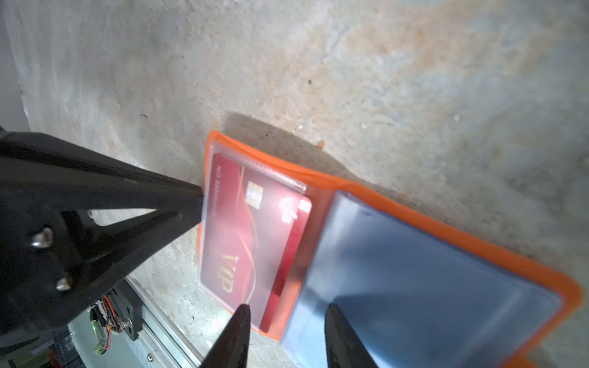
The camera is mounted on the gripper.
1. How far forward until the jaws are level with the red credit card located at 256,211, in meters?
0.022 m
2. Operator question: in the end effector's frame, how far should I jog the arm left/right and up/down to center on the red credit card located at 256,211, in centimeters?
left 1.2 cm, up 3.9 cm
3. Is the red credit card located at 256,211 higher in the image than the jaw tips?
yes
